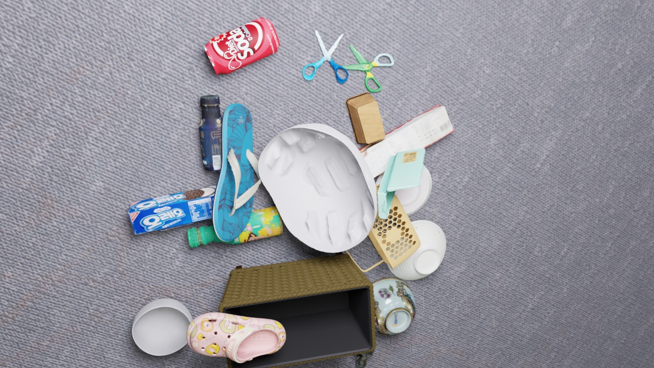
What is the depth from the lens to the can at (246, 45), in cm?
95.3
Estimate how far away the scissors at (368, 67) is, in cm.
106.5
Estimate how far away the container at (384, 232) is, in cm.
113.5
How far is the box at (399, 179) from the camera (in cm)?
102.6
